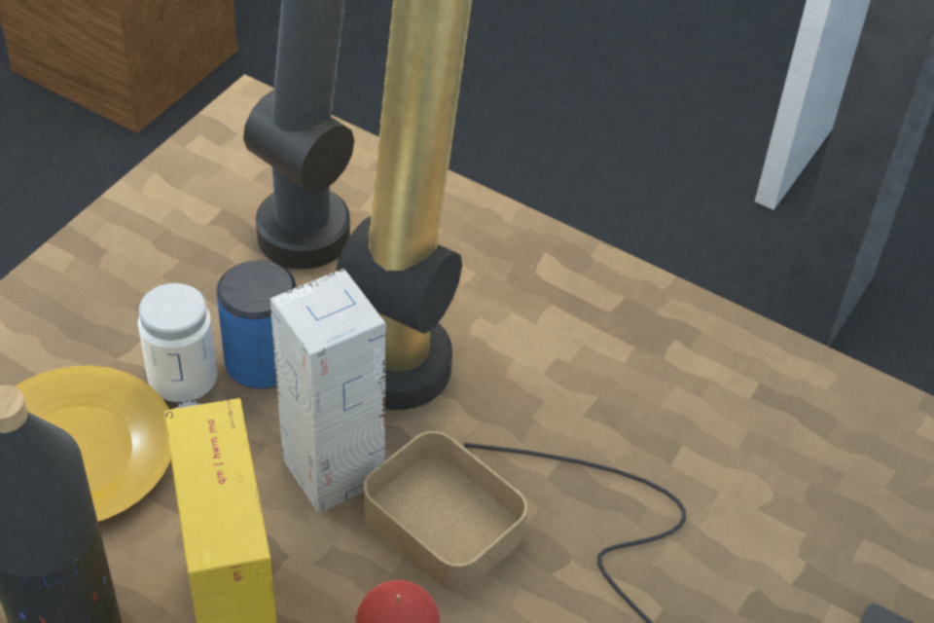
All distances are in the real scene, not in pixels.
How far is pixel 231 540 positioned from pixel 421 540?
0.291 metres

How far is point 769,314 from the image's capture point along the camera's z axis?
8.268 ft

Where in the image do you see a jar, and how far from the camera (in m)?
[177,342], 1.384 m

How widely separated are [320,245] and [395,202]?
0.883 feet

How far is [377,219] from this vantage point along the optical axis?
132.4 cm

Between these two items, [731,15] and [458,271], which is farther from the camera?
[731,15]

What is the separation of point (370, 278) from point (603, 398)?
0.906 feet

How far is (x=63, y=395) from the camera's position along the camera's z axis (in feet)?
4.719

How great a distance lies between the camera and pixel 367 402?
129.5cm

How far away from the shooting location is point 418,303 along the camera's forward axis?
133.9cm

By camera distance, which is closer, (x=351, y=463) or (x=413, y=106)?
(x=413, y=106)

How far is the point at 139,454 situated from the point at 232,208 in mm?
338

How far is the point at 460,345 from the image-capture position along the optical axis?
151.4 centimetres

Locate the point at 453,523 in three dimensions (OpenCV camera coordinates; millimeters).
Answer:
(-12, 191, 1369)

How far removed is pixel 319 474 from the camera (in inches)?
52.36

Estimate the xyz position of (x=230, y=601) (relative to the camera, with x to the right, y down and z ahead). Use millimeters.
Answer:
(-175, 214, 1119)

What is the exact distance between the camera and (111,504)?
53.28 inches

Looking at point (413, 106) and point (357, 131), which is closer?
point (413, 106)
